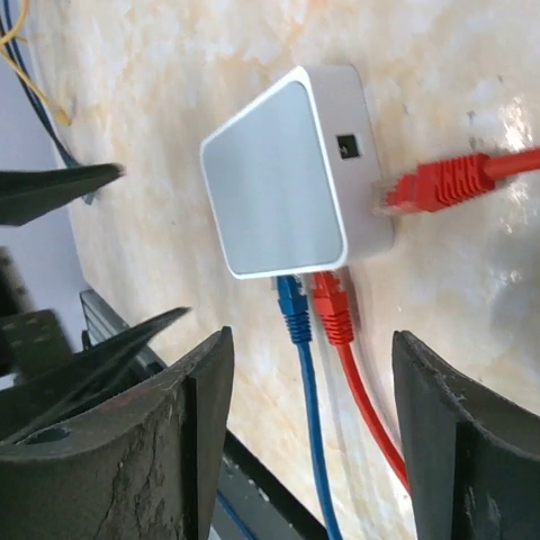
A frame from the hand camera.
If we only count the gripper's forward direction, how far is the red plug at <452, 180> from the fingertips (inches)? 1.2 in
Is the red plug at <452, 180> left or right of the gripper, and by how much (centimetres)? 4.1 cm to the right
